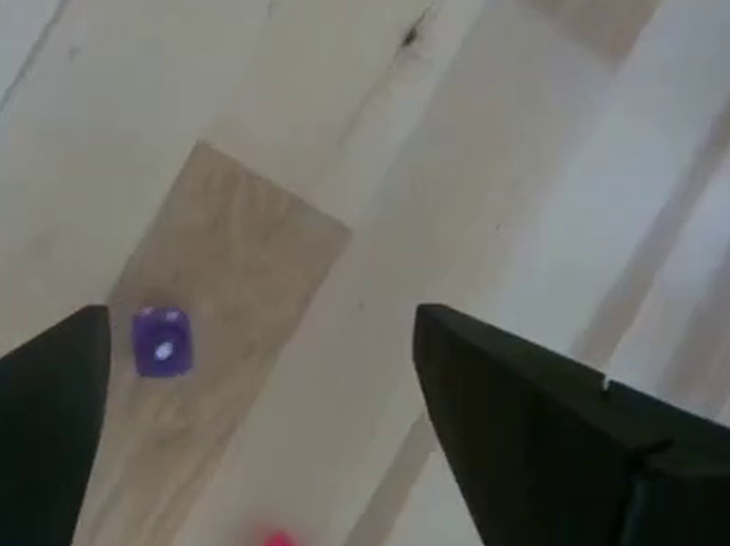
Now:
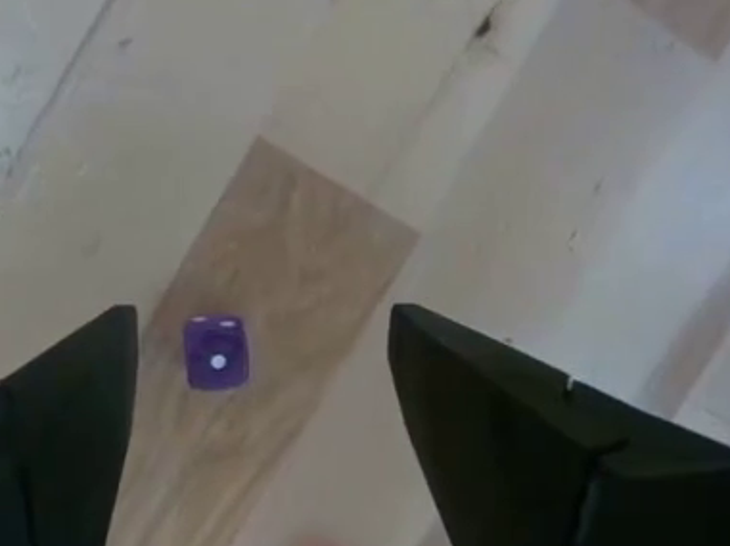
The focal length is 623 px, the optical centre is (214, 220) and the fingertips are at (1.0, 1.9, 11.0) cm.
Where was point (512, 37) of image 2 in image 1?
[436, 45]
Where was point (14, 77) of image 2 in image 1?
out of view
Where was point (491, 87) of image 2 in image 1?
[418, 92]
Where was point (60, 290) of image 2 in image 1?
[13, 288]
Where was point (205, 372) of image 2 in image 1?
[152, 361]
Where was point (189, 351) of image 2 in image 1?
[137, 341]
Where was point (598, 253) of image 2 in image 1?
[519, 246]
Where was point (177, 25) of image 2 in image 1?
[123, 35]
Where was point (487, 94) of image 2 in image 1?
[414, 99]
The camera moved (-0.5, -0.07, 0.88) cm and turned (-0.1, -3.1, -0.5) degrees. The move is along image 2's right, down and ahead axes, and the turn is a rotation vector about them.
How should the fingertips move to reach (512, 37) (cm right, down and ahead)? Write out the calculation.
In image 1: (436, 45)
Lens distortion: small
Without the rotation = (436, 45) rotated by (0.1, 3.1, 0.5) degrees = (476, 42)
Shift in x = 476 − 512 = -36 px
Pixels from centre = 476 − 214 = 262 px
Depth = (focal length × move right − pixels from centre × move ahead) ÷ shift = (623 × (-0.5) − 262 × 0.88) ÷ (-36) = (-311.5 − 230.56) ÷ (-36) = -542.06 ÷ (-36) = 15.1 cm
Right of the camera = (x − centre x) × depth ÷ focal length = (512 − 214) × 15.1 ÷ 623 = 7.2 cm
Down from the camera = (y − centre y) × depth ÷ focal length = (37 − 220) × 15.1 ÷ 623 = -4.4 cm
From the fingertips = (right, down, depth) − fingertips = (7.2, -4.4, 15.1) − (1.0, 1.9, 11.0) = (6.2, -6.3, 4.1) cm
Is that point where the fingertips would close? no
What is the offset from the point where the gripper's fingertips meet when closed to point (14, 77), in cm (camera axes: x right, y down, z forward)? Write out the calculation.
In image 1: out of view, so can't triangulate
Estimated depth ≈ 13.4 cm
Right of the camera = (x − centre x) × depth ÷ focal length = (14 − 214) × 13.4 ÷ 623 = -4.3 cm
Down from the camera = (y − centre y) × depth ÷ focal length = (77 − 220) × 13.4 ÷ 623 = -3.1 cm
From the fingertips = (right, down, depth) − fingertips = (-4.3, -3.1, 13.4) − (1.0, 1.9, 11.0) = (-5.3, -5.0, 2.4) cm
Is that point where the fingertips would close? no
